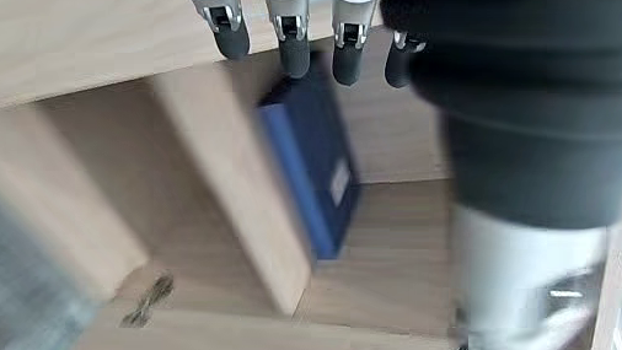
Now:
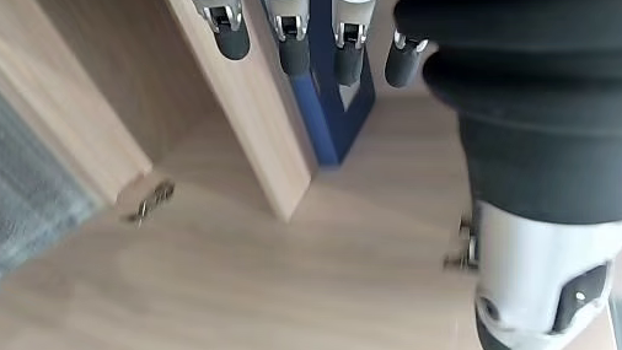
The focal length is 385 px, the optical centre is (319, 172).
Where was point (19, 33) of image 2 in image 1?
[26, 150]
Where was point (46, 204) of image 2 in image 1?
[44, 307]
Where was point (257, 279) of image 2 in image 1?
out of view
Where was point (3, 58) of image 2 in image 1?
[11, 175]
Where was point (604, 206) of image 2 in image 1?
on the gripper
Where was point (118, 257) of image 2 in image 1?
out of view
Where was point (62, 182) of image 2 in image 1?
[59, 284]
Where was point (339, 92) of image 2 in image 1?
[331, 186]
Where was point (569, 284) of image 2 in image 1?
on the gripper
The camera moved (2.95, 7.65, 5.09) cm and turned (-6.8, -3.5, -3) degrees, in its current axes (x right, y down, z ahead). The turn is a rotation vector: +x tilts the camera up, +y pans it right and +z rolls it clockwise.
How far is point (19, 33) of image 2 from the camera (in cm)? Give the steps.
In image 1: (26, 150)
Lens distortion: small
With the camera's turn undone = (26, 150) rotated by (6.8, 3.5, 3) degrees = (60, 91)
Shift in y = 91 − 33 = 58 px
Pixels from centre = 91 − 172 = -81 px
Depth = (focal length × move down − pixels from centre × move ahead) ÷ shift = (385 × 7.65 − (-81) × 5.09) ÷ 58 = (2945.25 − (-412.29)) ÷ 58 = 3357.54 ÷ 58 = 57.9 cm
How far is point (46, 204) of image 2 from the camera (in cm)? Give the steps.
In image 1: (44, 307)
Lens distortion: small
With the camera's turn undone = (44, 307) rotated by (6.8, 3.5, 3) degrees = (81, 241)
Shift in y = 241 − 204 = 37 px
Pixels from centre = 241 − 172 = 69 px
Depth = (focal length × move down − pixels from centre × move ahead) ÷ shift = (385 × 7.65 − 69 × 5.09) ÷ 37 = (2945.25 − 351.21) ÷ 37 = 2594.04 ÷ 37 = 70.1 cm
